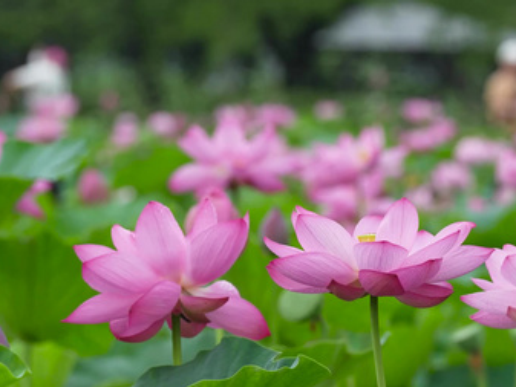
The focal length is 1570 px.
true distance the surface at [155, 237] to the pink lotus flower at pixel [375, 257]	0.9 feet
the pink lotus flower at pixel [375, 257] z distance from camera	5.7 feet
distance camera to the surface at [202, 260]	6.1 feet
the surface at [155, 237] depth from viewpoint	6.0 feet
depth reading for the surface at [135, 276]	6.0 feet
